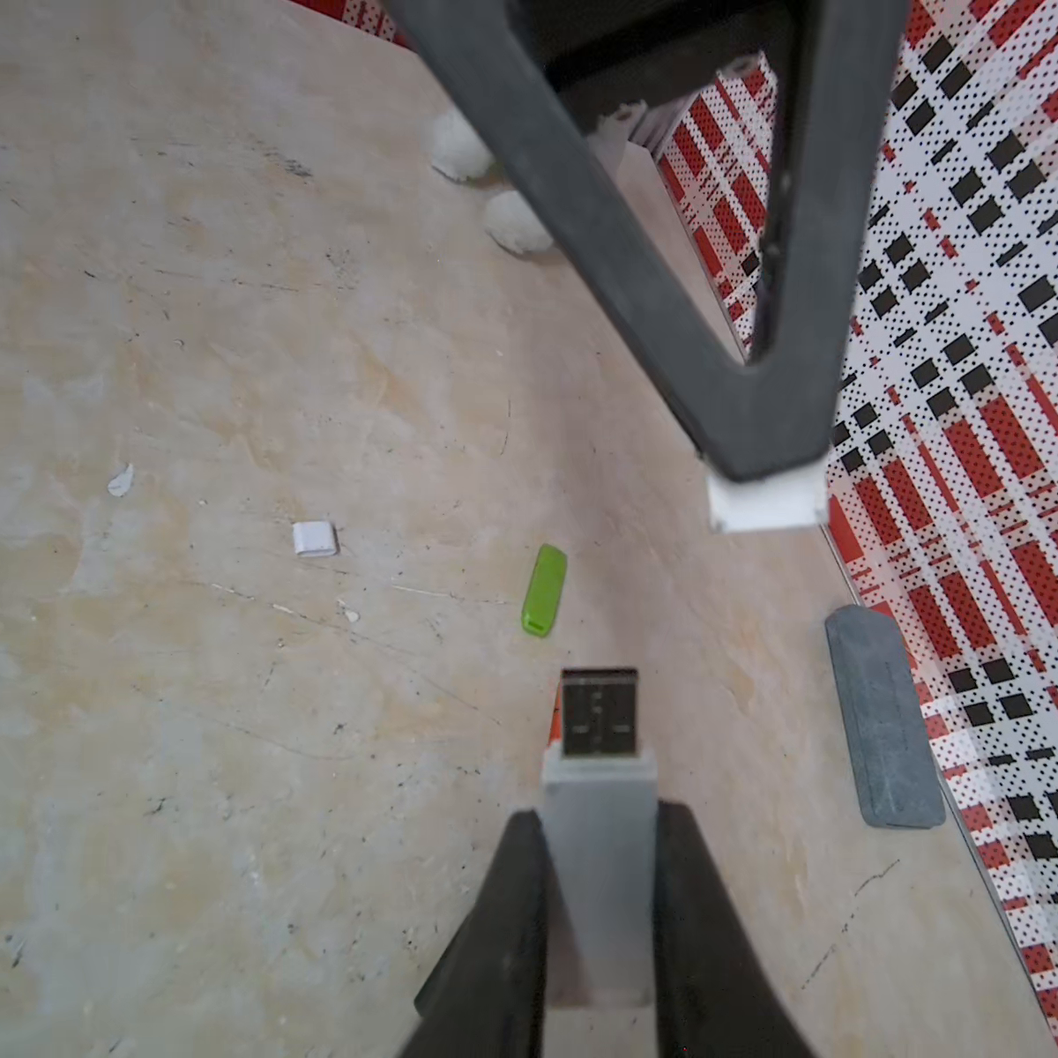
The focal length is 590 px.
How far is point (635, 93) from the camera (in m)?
0.10
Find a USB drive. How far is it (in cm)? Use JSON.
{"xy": [599, 879], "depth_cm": 9.2}
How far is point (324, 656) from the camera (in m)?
0.30
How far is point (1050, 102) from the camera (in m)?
0.47
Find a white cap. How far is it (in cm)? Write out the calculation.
Position in the image: (763, 502)
Edges: (708, 503), (827, 491)
Size in the image = sqrt((827 - 708)^2 + (503 - 491)^2) = 120 px
Real size: about 1.8 cm
Distance = focal length * real size / size in the image = 590 * 1.8 / 120 = 8.8 cm
